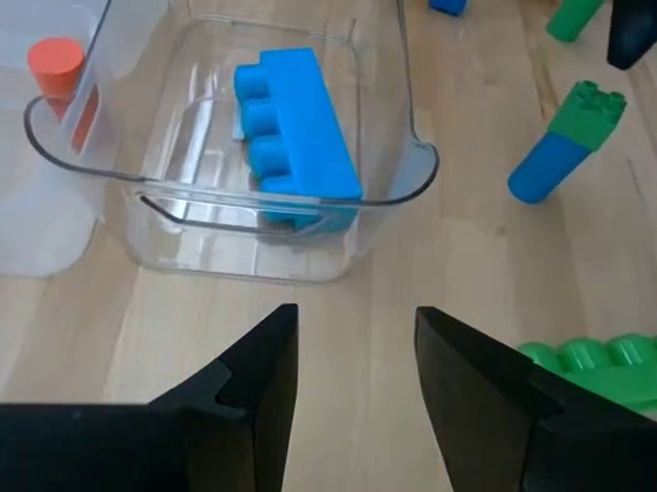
Prompt: The blue block at (559, 155) sits on which side of the fingers, left or right?
Response: right

Prompt: How deep is the blue block at (559, 155) relative to the fingertips, in the gripper's pointing direction (cm)?
Response: 19.1

Prompt: Camera frame question: should the TCP go up or down to point at the blue block at (559, 155)?
Response: up

